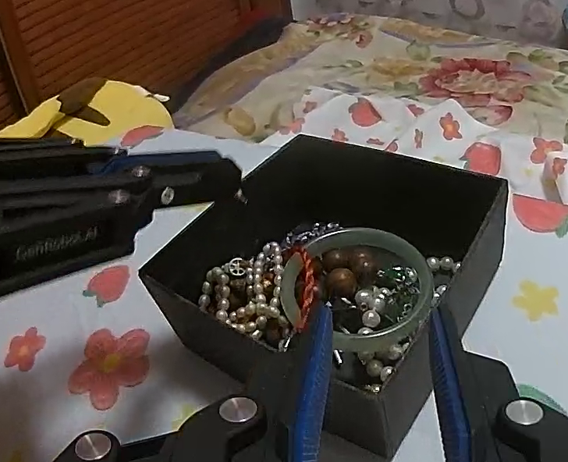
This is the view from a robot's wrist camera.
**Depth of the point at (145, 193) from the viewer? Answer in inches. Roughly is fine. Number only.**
6

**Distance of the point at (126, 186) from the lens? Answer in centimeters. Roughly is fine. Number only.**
15

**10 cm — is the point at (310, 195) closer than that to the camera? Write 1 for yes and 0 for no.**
0

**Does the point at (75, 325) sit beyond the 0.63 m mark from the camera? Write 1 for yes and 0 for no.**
0

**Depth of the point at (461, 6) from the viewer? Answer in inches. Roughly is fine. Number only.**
71

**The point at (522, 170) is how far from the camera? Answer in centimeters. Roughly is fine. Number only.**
69

